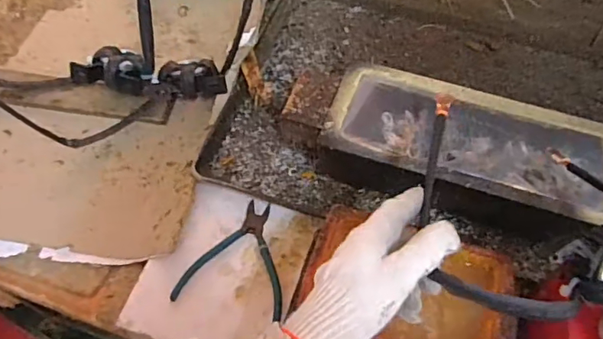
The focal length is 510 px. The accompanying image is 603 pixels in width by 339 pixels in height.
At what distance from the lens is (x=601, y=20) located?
83.2 cm

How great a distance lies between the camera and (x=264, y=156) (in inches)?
26.49

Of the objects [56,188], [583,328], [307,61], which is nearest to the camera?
[583,328]

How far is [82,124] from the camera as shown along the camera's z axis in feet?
2.444

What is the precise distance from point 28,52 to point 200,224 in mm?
429

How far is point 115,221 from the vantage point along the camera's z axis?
25.62 inches

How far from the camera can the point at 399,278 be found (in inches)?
13.69

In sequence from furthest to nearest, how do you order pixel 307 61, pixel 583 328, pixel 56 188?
pixel 307 61 → pixel 56 188 → pixel 583 328

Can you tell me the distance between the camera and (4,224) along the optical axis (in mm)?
659

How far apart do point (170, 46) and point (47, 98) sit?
0.196 m

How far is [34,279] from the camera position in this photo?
623 millimetres

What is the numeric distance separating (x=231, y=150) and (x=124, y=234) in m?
0.166

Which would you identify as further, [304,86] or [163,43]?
[163,43]

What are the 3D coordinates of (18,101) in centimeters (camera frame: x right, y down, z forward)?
(-39.8, -9.6, 74.0)

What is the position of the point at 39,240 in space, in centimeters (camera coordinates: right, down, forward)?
(-32.0, 8.6, 64.6)

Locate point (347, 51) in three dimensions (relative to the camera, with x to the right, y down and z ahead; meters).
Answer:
(0.071, -0.181, 0.774)

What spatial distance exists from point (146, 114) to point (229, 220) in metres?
0.221

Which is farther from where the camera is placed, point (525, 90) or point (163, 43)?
point (163, 43)

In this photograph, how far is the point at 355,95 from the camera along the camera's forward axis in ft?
2.036

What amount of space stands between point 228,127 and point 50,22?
386mm

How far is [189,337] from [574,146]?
48.6 cm

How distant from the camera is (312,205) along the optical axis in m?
0.627

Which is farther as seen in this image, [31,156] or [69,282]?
[31,156]
